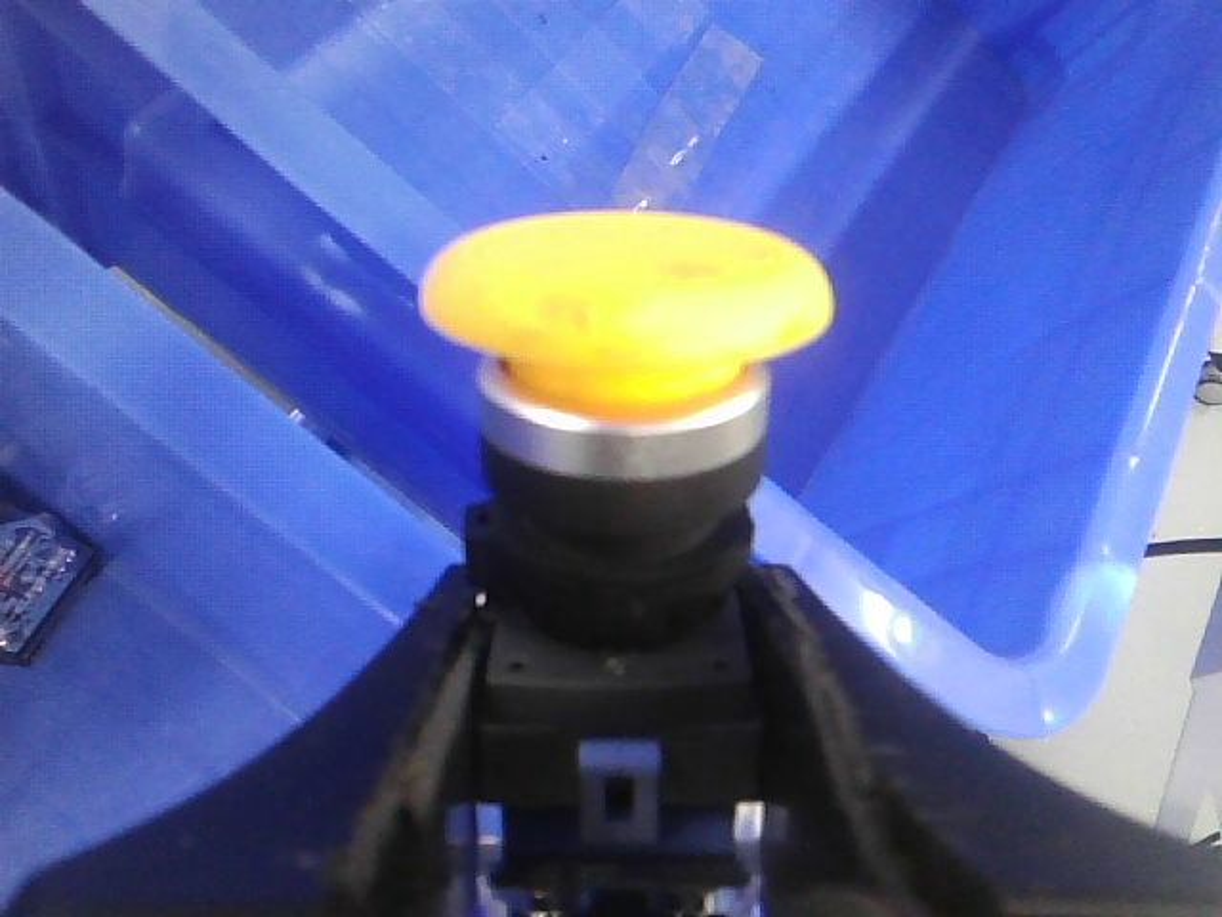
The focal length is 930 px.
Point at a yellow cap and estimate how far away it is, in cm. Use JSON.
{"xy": [617, 314], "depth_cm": 8.7}
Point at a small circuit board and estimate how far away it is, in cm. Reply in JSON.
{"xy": [44, 554], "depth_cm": 23.6}
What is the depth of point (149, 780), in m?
0.253
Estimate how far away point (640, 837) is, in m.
0.100
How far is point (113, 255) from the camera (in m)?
0.272
